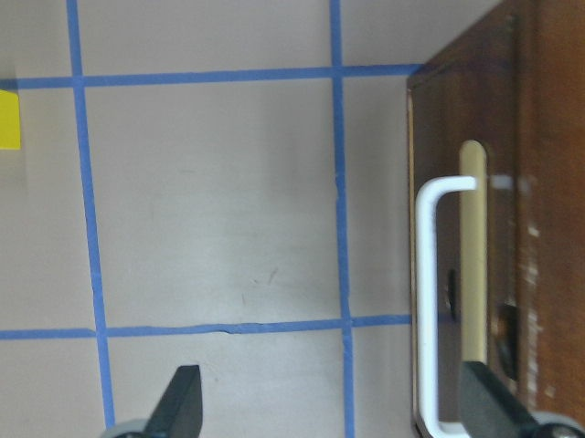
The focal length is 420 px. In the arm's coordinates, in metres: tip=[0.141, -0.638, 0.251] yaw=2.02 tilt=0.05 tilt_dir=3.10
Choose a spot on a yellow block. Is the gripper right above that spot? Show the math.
Yellow block: pixel (9, 99)
Where the gripper would land: (303, 261)
Offset right in the image ≈ -0.266 m
Offset up in the image ≈ 0.157 m
Image right, in the arm's axes = (cos(yaw), sin(yaw)) = (cos(2.02), sin(2.02)) = (-0.434, 0.901)
Image up, in the arm's axes = (-sin(yaw), cos(yaw)) = (-0.901, -0.434)
Move = offset right · image right + offset up · image up = -0.266 · (-0.434, 0.901) + 0.157 · (-0.901, -0.434) = (-0.026, -0.308) m
New position = tip + move = (0.141, -0.638) + (-0.026, -0.308) = (0.115, -0.946) m
Length of the move = √((-0.026)² + (-0.308)²) = 0.309 m
Lined up (within 0.02 m)? 0.309 ≥ 0.02, so no
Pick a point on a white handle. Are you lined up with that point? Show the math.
White handle: pixel (435, 187)
Where the gripper would land: (303, 261)
Offset right in the image ≈ 0.071 m
Offset up in the image ≈ 0.070 m
Image right, in the arm's axes = (cos(yaw), sin(yaw)) = (cos(2.02), sin(2.02)) = (-0.434, 0.901)
Image up, in the arm's axes = (-sin(yaw), cos(yaw)) = (-0.901, -0.434)
Move = offset right · image right + offset up · image up = 0.071 · (-0.434, 0.901) + 0.070 · (-0.901, -0.434) = (-0.094, 0.034) m
New position = tip + move = (0.141, -0.638) + (-0.094, 0.034) = (0.047, -0.604) m
Length of the move = √((-0.094)² + 0.034²) = 0.100 m
Lined up (within 0.02 m)? 0.100 ≥ 0.02, so no
